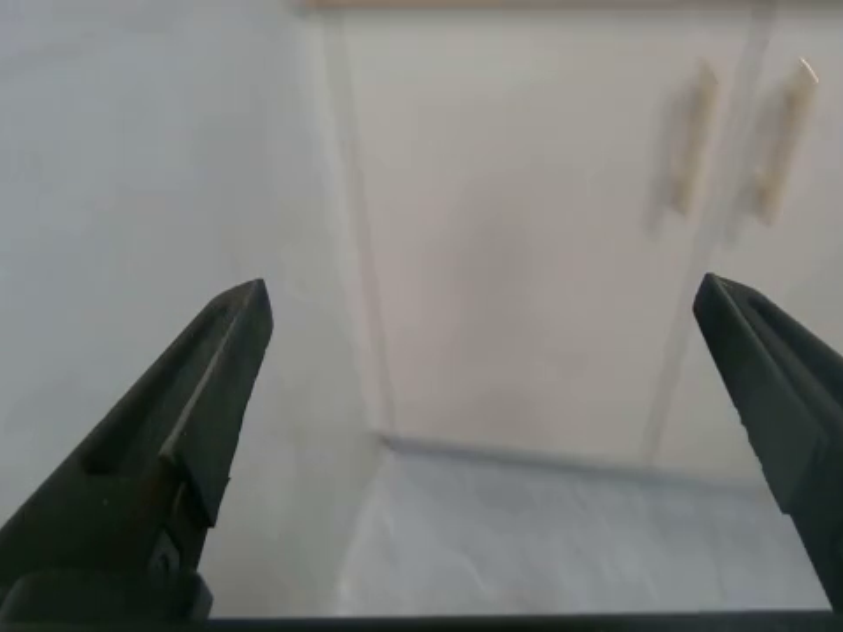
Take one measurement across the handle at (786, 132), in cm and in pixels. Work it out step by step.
Actual span: about 13.8 cm
Endpoints: (762, 209), (808, 64)
Apparent span = sqrt((808 - 762)^2 + (209 - 64)^2) = 152 px
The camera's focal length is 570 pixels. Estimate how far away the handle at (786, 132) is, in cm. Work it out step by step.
Depth = focal length * actual span / apparent span = 570 * 13.8 / 152 = 51.8 cm
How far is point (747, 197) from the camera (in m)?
0.575
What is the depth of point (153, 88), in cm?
43.9
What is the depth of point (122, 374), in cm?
42.4
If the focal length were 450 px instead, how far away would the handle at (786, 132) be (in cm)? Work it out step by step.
Depth = focal length * actual span / apparent span = 450 * 13.8 / 152 = 40.9 cm
